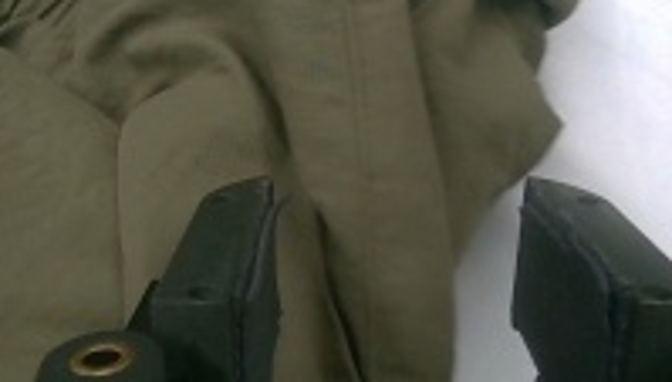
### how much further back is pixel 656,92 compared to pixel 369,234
It's 0.088 m deeper.

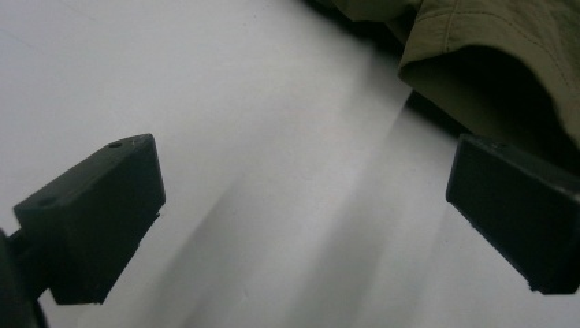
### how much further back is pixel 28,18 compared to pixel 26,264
It's 0.099 m deeper.

